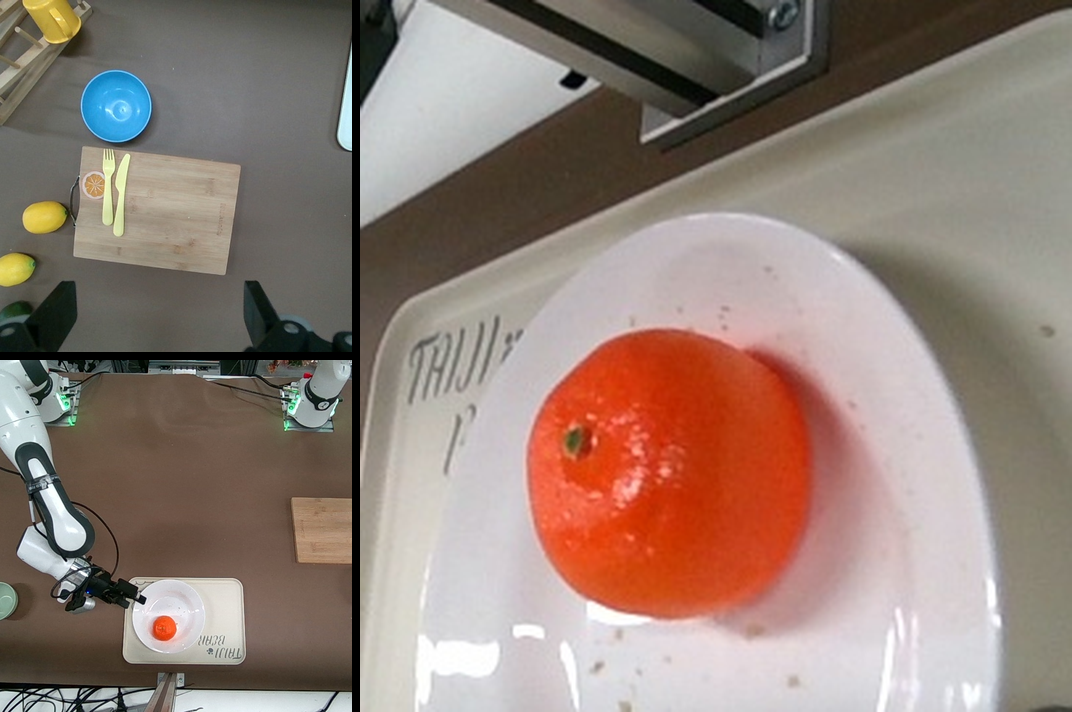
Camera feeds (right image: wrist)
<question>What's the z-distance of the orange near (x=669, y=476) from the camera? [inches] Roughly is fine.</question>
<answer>About 9 inches.</answer>
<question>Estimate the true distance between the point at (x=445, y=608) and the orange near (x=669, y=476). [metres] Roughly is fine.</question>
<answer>About 0.17 metres.</answer>
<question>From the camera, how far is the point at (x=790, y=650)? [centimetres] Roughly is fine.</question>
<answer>About 27 centimetres.</answer>
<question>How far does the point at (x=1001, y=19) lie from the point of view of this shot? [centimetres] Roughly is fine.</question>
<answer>About 27 centimetres.</answer>
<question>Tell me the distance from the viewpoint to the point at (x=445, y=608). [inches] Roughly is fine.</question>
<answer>About 14 inches.</answer>
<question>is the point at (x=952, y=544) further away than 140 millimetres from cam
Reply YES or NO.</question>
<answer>YES.</answer>
